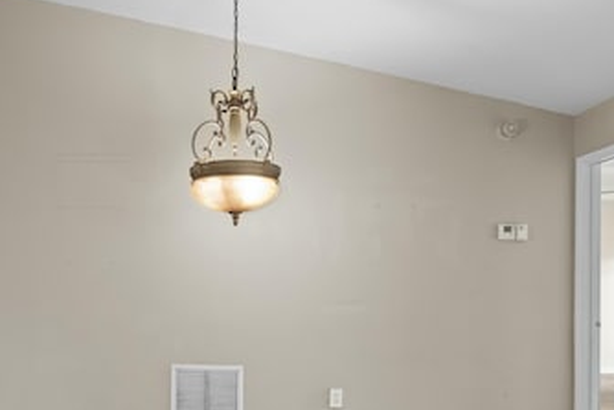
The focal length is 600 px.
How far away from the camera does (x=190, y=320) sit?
13.0ft

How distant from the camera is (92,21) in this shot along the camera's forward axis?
4119 mm

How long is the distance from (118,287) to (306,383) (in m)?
1.45

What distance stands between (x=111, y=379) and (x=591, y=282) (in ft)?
11.0

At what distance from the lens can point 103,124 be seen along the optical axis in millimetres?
4043

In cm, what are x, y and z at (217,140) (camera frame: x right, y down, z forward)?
(-61, -42, 406)

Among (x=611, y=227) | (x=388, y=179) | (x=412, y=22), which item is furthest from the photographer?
(x=611, y=227)

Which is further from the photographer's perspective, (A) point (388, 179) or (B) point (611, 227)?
(B) point (611, 227)

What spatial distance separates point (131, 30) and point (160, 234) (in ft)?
4.64

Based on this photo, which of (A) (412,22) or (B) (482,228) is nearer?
(A) (412,22)

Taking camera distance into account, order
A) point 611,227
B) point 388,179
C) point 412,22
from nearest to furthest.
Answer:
point 412,22
point 388,179
point 611,227

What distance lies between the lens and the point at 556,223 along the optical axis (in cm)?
446

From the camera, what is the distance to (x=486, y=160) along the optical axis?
175 inches

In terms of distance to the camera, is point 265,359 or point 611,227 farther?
point 611,227

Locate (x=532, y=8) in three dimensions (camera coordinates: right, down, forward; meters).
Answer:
(1.10, -0.96, 3.31)

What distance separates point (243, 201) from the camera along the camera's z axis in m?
2.78

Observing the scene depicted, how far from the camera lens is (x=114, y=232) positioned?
13.0 ft

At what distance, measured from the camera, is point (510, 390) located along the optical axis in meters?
4.26

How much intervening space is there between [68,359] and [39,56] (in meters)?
2.07

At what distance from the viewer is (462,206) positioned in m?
4.39

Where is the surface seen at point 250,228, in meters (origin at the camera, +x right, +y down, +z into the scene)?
(-0.40, 0.17, 4.12)

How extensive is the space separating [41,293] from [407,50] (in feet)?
9.39

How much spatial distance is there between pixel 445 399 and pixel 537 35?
92.8 inches
